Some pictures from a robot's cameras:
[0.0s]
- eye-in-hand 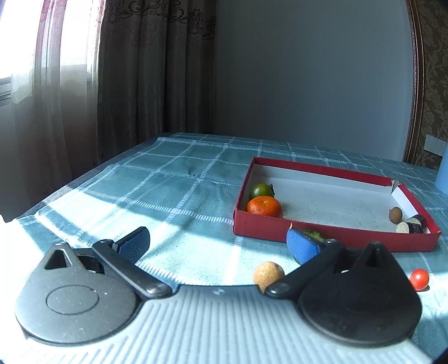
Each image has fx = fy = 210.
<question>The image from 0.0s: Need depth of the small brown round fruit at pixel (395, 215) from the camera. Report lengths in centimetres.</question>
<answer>Roughly 23.7 centimetres.</answer>
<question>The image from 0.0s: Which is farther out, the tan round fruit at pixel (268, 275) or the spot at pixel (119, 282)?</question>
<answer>The tan round fruit at pixel (268, 275).</answer>
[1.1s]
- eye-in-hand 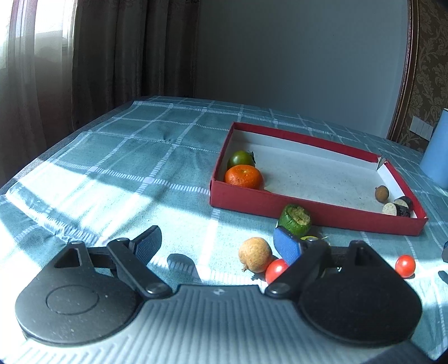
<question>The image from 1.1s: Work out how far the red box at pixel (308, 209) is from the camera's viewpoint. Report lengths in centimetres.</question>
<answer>Roughly 19.6 centimetres.</answer>
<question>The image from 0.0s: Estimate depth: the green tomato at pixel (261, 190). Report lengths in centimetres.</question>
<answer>Roughly 27.1 centimetres.</answer>
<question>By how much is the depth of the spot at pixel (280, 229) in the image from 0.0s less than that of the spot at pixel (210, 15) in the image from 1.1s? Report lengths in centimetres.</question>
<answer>77.8 centimetres.</answer>
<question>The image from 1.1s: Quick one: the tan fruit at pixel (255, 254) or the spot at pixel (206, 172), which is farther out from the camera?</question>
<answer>The spot at pixel (206, 172).</answer>
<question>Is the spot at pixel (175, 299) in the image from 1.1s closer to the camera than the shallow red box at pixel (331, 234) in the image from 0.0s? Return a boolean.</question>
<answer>True</answer>
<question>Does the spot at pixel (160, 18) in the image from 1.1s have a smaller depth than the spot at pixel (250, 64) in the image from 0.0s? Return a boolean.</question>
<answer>True</answer>
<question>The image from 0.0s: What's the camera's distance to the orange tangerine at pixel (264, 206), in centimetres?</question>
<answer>Roughly 23.3 centimetres.</answer>
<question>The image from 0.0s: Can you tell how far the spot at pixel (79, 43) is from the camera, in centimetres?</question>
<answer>Roughly 51.8 centimetres.</answer>
